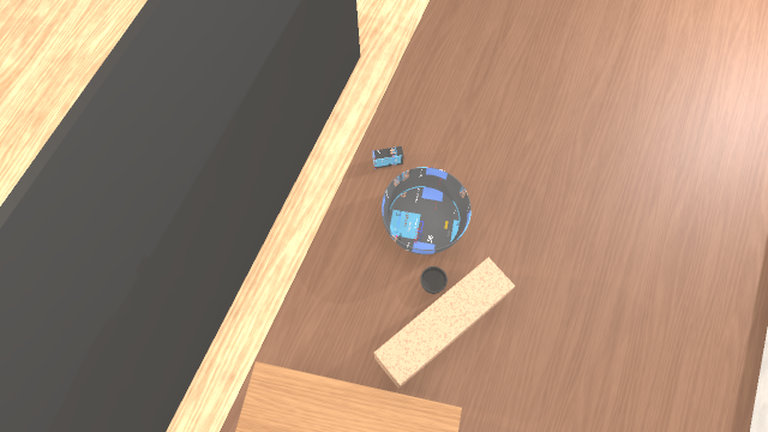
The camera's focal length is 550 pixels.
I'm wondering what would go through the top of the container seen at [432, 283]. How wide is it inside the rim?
4.0 centimetres
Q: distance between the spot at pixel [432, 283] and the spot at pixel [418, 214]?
12.5 centimetres
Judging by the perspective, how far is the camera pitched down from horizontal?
69 deg
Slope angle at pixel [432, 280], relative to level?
0 deg
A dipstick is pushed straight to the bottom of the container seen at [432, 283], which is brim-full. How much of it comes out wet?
1.4 centimetres
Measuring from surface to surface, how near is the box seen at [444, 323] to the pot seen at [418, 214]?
5.5 centimetres
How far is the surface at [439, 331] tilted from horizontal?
0 deg
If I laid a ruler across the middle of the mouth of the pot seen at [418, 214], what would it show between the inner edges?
14.4 centimetres
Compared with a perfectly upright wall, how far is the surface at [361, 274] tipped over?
90 deg
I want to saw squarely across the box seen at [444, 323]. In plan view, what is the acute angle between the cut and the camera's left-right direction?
51 deg
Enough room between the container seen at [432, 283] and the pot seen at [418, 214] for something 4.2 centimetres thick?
Nope
